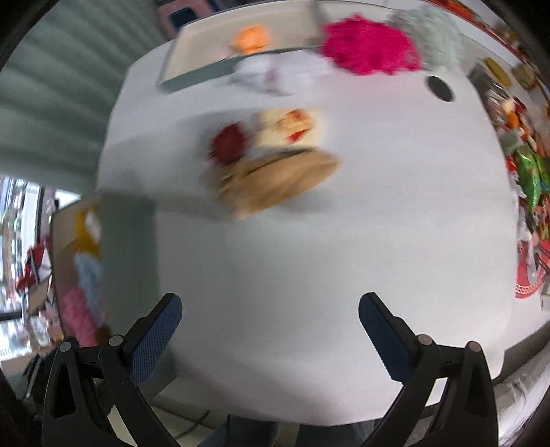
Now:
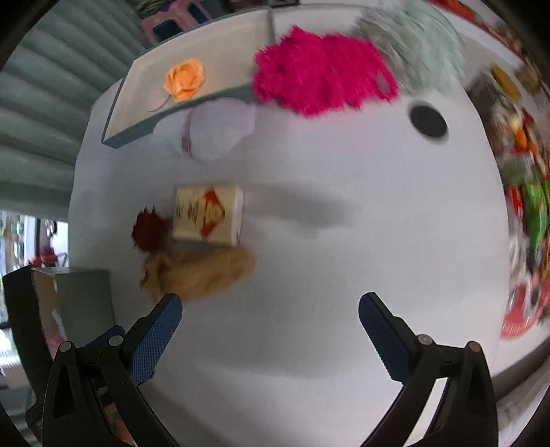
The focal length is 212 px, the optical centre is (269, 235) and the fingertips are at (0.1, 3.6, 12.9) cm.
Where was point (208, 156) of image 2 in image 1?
[288, 88]
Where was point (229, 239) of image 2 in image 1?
[315, 143]
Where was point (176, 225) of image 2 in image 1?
[260, 136]
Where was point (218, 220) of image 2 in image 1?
[304, 130]
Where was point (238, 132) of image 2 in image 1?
[312, 75]
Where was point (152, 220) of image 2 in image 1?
[238, 129]
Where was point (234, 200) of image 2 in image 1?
[319, 114]
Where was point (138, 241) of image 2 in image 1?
[220, 149]
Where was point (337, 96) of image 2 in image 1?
[382, 62]
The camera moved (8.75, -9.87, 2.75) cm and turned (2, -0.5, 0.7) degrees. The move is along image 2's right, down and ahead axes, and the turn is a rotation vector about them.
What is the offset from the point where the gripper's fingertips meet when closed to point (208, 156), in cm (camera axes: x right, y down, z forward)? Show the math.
Match in image 1: (288, 88)
Lens distortion: too large to triangulate
Depth by eye ≈ 21.6 cm
Right of the camera ≈ -6.8 cm
Down from the camera ≈ -8.7 cm
Offset = (right, down, depth) − fingertips = (-6.8, -8.7, 21.6) − (0.1, 3.6, 12.9) = (-6.9, -12.3, 8.7) cm
Would the fingertips close on that exact spot? no
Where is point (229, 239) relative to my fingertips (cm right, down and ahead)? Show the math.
Match in image 1: (315, 143)
Lens distortion: too large to triangulate
Depth by eye ≈ 19.4 cm
Right of the camera = (x − centre x) × depth ÷ focal length = (229 − 269) × 19.4 ÷ 212 = -3.7 cm
Down from the camera = (y − centre y) × depth ÷ focal length = (239 − 235) × 19.4 ÷ 212 = 0.4 cm
Offset = (right, down, depth) − fingertips = (-3.7, 0.4, 19.4) − (0.1, 3.6, 12.9) = (-3.8, -3.2, 6.5) cm
Would the fingertips close on that exact spot? no
